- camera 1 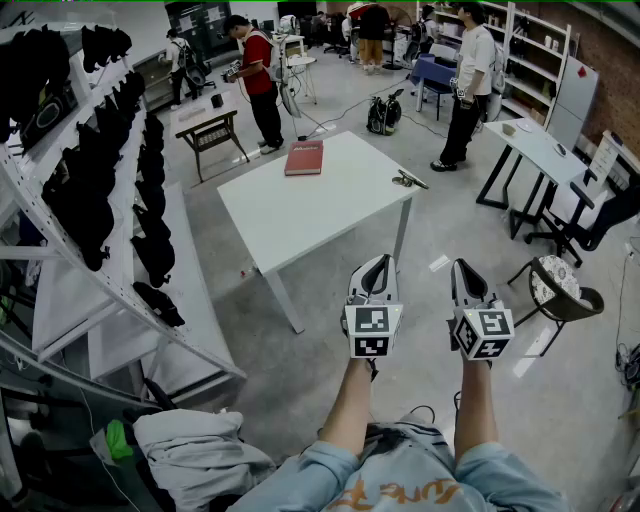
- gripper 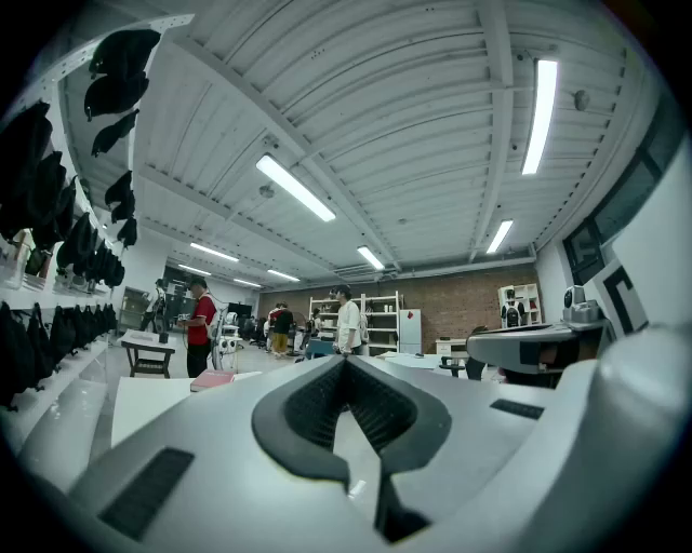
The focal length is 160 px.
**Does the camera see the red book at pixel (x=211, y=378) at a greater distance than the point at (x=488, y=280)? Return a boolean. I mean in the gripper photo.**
false

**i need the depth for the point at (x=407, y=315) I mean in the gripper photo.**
around 381 cm

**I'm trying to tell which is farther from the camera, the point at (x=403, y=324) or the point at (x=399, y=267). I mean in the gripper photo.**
the point at (x=399, y=267)

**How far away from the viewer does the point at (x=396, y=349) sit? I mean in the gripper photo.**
around 374 cm

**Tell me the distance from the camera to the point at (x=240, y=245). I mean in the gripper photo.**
around 382 cm

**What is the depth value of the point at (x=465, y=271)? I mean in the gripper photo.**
around 384 cm

